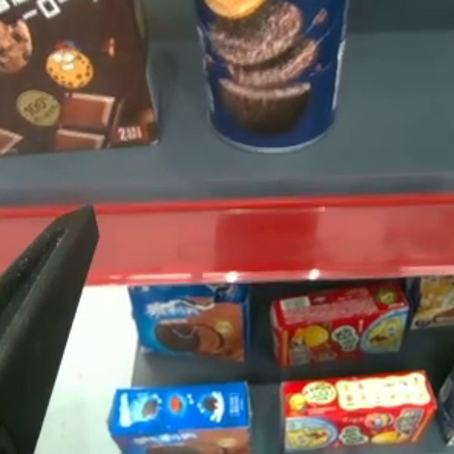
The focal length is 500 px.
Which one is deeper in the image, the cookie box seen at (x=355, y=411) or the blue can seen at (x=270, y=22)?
The cookie box
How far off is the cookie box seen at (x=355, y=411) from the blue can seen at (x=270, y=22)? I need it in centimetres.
Approx. 37.4 cm
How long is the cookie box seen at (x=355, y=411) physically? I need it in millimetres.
Approx. 143 mm
